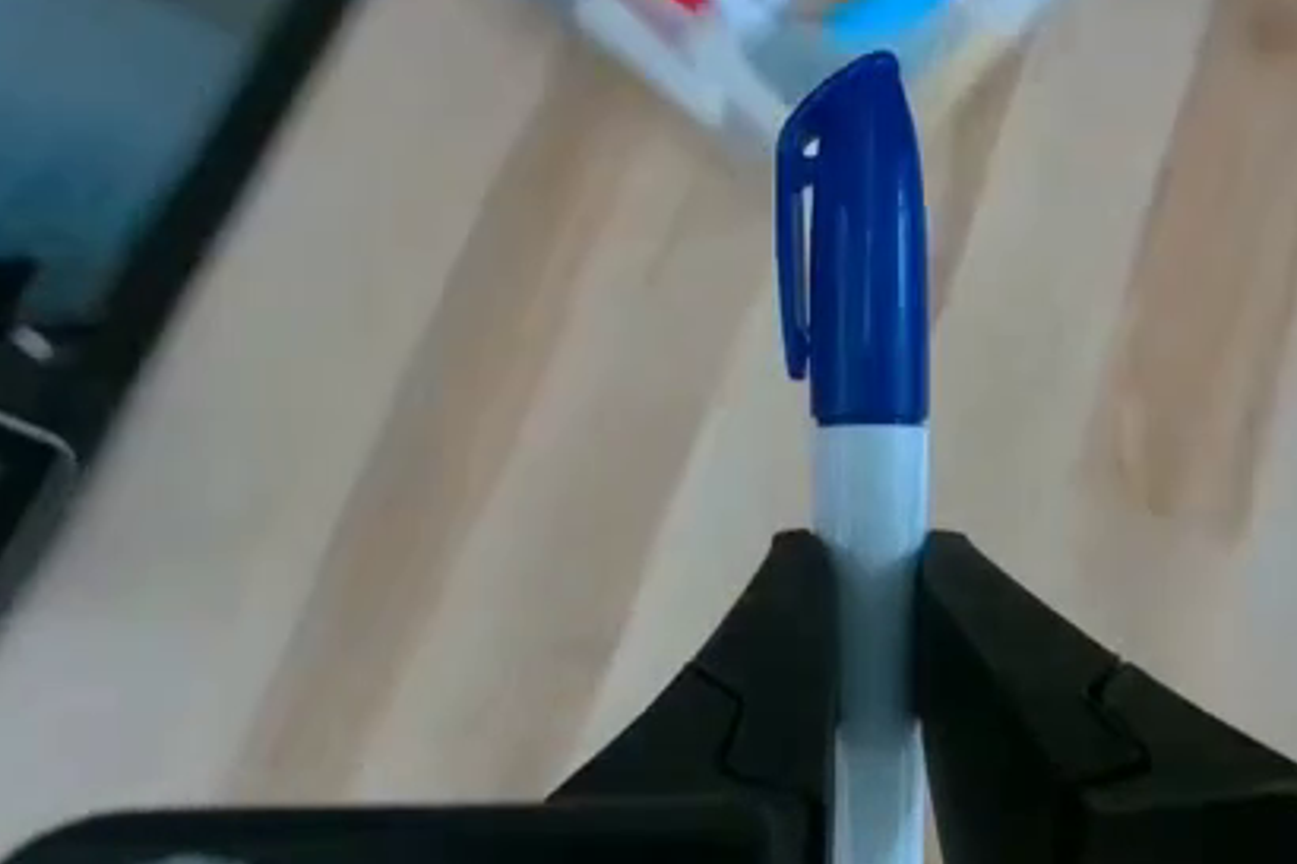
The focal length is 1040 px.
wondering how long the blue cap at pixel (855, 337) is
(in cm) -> 3.8
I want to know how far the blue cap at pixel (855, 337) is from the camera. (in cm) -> 10.3
